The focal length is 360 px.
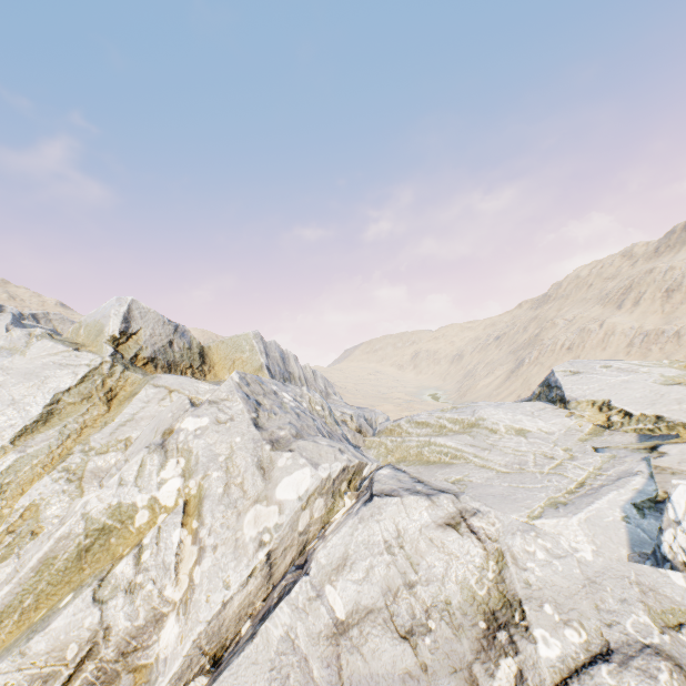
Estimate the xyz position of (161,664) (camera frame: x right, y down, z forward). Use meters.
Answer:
(-2.63, 4.65, 5.11)

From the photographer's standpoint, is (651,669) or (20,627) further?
(20,627)

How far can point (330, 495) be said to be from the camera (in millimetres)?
7444

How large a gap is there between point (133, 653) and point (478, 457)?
969cm

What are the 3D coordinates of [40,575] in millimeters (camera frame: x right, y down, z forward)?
(-5557, 4276, 6463)

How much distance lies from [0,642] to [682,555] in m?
11.3

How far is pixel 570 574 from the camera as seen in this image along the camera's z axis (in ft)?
15.7

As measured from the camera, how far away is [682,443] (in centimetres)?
916

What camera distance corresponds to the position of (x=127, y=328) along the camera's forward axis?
15.6 metres

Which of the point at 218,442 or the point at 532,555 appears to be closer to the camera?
the point at 532,555

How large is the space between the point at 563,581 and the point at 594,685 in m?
1.12

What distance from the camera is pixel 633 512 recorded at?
7549 mm

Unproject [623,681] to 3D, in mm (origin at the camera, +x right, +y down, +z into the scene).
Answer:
(2906, 3516, 3727)

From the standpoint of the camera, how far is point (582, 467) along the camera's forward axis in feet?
30.7

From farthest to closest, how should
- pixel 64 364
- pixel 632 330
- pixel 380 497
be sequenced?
pixel 632 330 → pixel 64 364 → pixel 380 497

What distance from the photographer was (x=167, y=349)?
56.0 ft

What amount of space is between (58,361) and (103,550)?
10257 millimetres

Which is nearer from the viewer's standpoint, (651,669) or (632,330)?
(651,669)

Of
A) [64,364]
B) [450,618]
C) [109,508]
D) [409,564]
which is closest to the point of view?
[450,618]

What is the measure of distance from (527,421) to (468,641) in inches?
368

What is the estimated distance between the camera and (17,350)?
14729 millimetres

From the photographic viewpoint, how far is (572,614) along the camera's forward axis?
4.36 m

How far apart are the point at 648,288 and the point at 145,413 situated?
90.3 m
